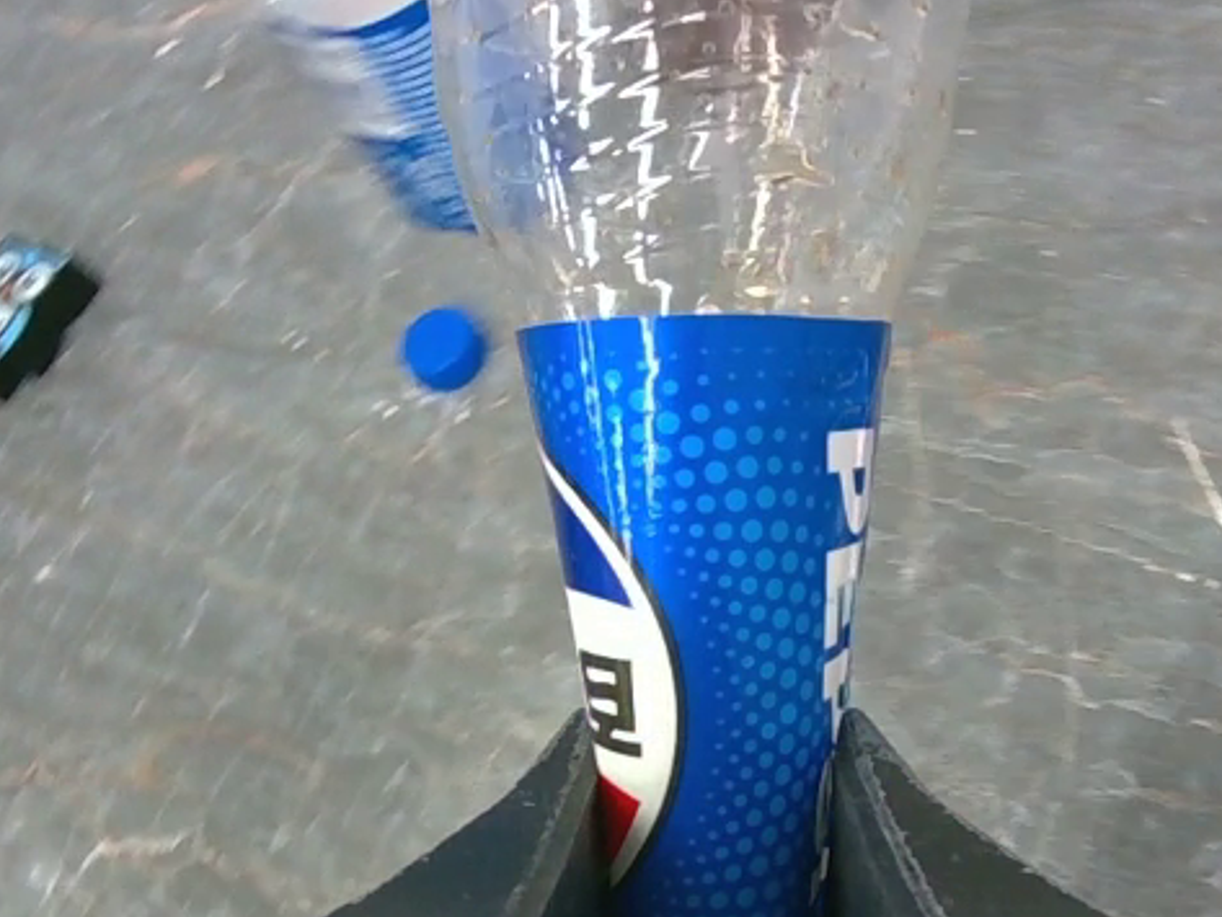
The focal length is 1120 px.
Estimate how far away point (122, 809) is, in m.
0.375
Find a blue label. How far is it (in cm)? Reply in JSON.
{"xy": [706, 412], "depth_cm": 10.5}
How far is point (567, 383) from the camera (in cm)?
10.8
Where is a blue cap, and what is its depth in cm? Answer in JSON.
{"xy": [440, 347], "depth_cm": 40.2}
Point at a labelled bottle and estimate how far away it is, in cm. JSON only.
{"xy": [698, 120], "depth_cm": 10.1}
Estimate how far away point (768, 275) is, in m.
0.106
